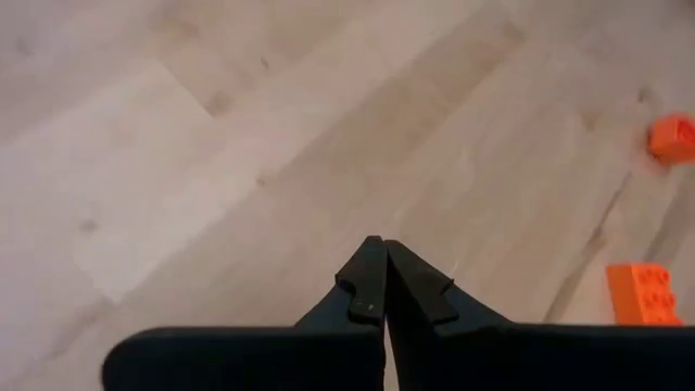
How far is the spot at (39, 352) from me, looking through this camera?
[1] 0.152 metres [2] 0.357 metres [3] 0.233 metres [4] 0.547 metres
1
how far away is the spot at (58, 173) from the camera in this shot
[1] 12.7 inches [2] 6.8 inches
2
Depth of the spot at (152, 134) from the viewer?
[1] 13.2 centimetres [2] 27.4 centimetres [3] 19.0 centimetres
3
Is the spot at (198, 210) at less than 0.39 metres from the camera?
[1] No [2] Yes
2
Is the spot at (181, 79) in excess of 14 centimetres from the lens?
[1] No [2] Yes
2
